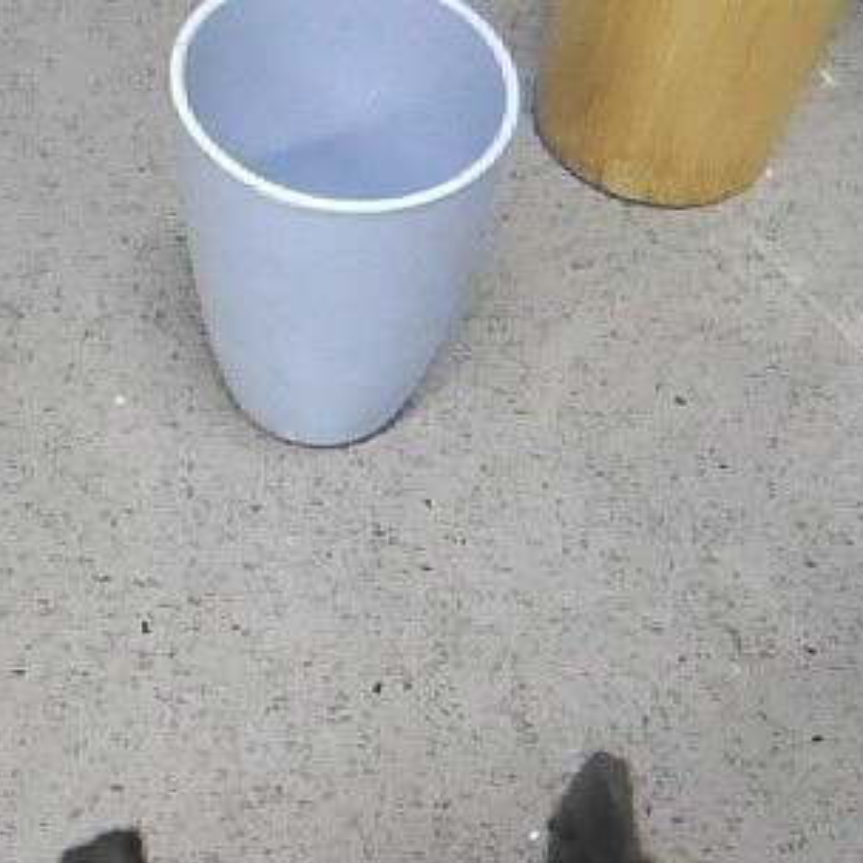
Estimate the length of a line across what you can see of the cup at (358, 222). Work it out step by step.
Real span ~ 6.7 cm
Edges: (188, 222), (484, 222)
Span in pixels = 484 - 188 = 296 px
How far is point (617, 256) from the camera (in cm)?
43.9
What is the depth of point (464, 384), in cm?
40.9
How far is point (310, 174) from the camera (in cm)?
37.3
